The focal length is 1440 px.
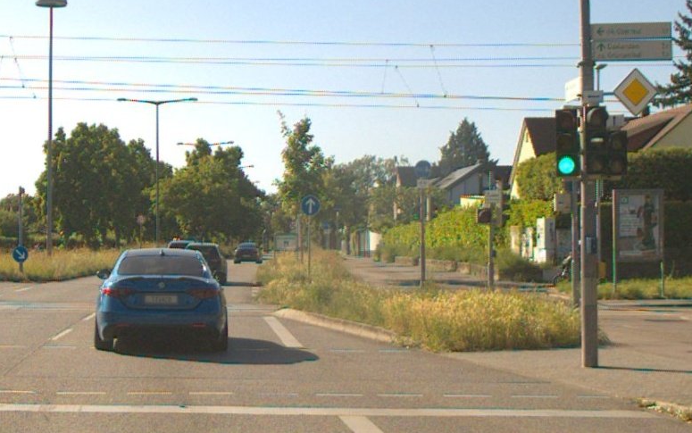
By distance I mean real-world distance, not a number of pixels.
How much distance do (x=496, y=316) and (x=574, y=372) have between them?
4525mm

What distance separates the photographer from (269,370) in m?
16.9

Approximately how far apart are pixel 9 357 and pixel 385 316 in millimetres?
8267

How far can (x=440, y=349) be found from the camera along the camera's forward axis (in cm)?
2081

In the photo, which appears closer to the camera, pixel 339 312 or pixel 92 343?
pixel 92 343

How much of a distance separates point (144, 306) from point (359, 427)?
7368 mm

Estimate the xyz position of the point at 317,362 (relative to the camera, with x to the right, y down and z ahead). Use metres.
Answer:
(-0.37, 1.76, 18.31)

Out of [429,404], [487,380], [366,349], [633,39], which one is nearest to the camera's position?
[429,404]

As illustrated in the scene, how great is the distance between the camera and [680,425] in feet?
42.3

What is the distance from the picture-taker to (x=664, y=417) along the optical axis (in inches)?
525

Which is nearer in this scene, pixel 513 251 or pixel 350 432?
pixel 350 432

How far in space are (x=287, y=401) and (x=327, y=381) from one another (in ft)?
6.29

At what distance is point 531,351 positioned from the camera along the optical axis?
2031 centimetres

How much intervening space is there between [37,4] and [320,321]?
42.4 meters

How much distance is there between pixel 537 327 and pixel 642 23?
5.25m

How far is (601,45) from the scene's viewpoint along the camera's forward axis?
18.6m

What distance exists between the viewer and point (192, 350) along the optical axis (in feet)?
64.8

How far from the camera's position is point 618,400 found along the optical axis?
14.7 m

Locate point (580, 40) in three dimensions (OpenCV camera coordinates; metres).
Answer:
(2.90, -2.09, 18.57)

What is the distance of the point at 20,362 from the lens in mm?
17300

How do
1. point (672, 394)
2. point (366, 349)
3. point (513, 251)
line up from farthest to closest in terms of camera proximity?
point (513, 251)
point (366, 349)
point (672, 394)

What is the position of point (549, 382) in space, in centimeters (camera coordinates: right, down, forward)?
(224, 176, 1637)
